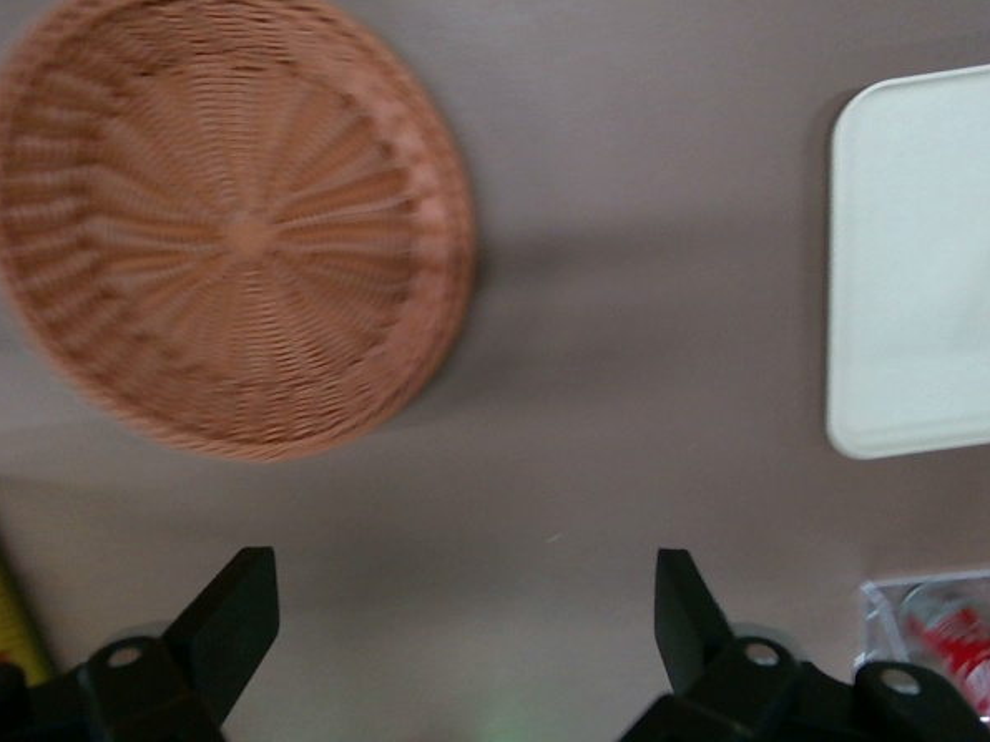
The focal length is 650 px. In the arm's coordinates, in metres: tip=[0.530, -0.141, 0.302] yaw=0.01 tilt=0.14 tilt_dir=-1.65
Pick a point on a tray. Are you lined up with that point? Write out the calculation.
Tray: at (947, 263)
Where the gripper would land: (504, 295)
Error right in the image ≈ 0.307 m
Error up in the image ≈ 0.019 m
Image right, in the arm's axes = (cos(yaw), sin(yaw)) = (cos(0.01), sin(0.01)) = (1.000, 0.010)
Image up, in the arm's axes = (-sin(yaw), cos(yaw)) = (-0.010, 1.000)
Move = error right * image right + error up * image up = 0.307 * (1.000, 0.010) + 0.019 * (-0.010, 1.000) = (0.307, 0.022) m
Target = tip + move = (0.530, -0.141) + (0.307, 0.022) = (0.837, -0.119) m
Distance to move = sqrt(0.307^2 + 0.022^2) = 0.308 m
Lined up (within 0.02 m)? 0.308 >= 0.02, so no
